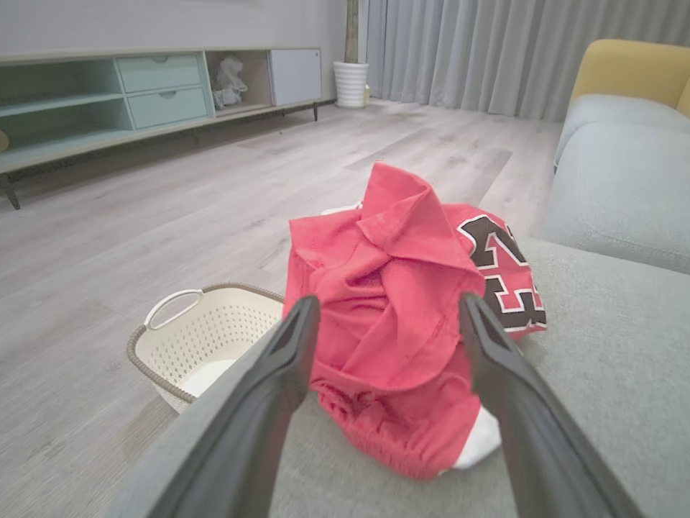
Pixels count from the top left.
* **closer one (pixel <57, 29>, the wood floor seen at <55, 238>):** wood floor seen at <55, 238>
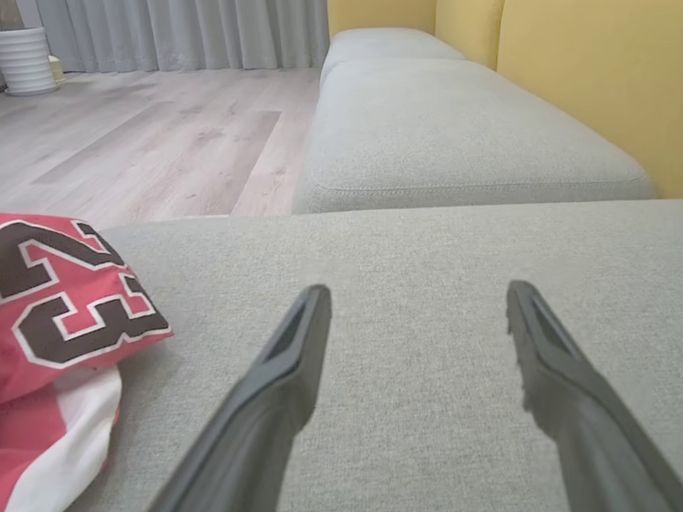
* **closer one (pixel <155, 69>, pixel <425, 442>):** pixel <425, 442>
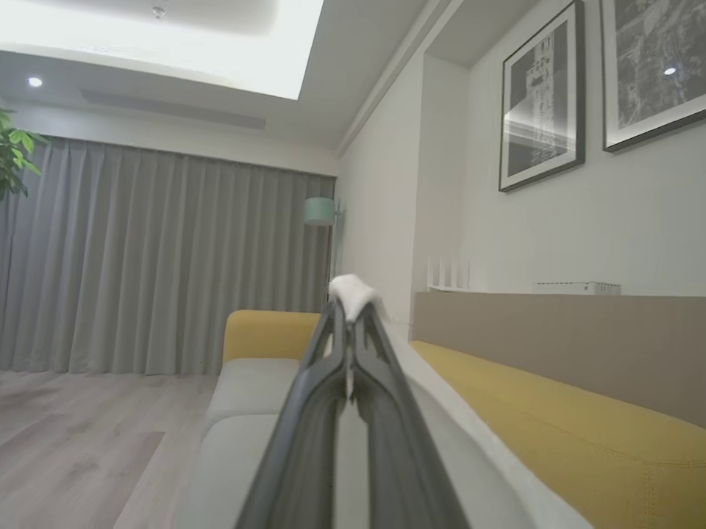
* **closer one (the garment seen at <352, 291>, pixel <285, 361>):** garment seen at <352, 291>
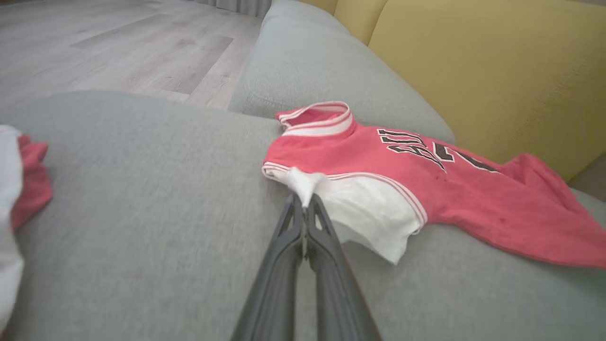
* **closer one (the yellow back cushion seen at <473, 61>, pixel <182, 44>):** yellow back cushion seen at <473, 61>
